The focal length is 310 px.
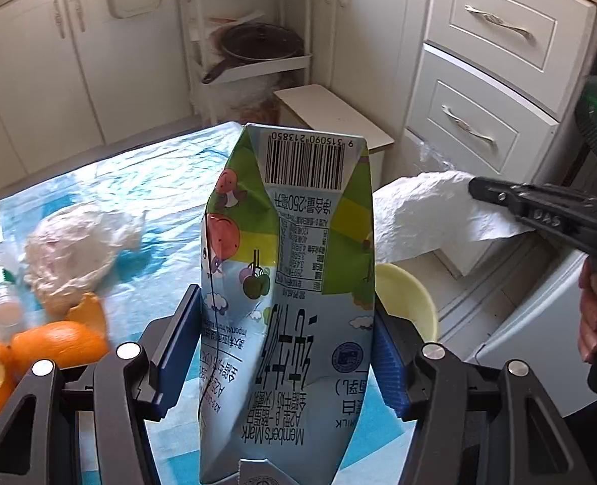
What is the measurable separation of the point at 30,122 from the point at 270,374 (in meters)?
1.205

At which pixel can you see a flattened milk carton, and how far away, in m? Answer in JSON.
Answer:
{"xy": [288, 287], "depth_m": 0.086}

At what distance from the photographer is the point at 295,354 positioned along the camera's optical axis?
0.270 ft

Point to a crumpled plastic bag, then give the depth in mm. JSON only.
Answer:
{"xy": [72, 252], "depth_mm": 243}

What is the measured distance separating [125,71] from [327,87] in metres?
0.685

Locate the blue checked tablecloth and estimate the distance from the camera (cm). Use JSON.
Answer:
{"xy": [158, 186], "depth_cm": 34.6}

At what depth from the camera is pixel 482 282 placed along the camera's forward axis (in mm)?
778

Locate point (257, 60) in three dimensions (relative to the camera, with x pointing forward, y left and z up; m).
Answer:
(0.808, 0.117, 0.539)

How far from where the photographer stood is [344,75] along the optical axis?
2.646 feet

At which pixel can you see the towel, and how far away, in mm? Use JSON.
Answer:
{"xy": [426, 219], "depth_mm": 240}

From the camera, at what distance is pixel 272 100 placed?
0.978 meters

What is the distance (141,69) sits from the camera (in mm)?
832

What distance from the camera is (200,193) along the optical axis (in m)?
0.342

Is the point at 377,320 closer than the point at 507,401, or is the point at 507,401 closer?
the point at 507,401

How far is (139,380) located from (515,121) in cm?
60.5

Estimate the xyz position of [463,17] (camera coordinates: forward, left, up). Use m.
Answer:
(0.400, -0.317, 0.400)

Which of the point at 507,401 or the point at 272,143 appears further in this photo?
the point at 272,143

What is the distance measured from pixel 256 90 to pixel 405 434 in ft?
3.280

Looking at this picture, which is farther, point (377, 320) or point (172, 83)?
point (172, 83)

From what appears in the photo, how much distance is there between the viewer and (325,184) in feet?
0.302

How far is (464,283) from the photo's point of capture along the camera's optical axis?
30.62 inches
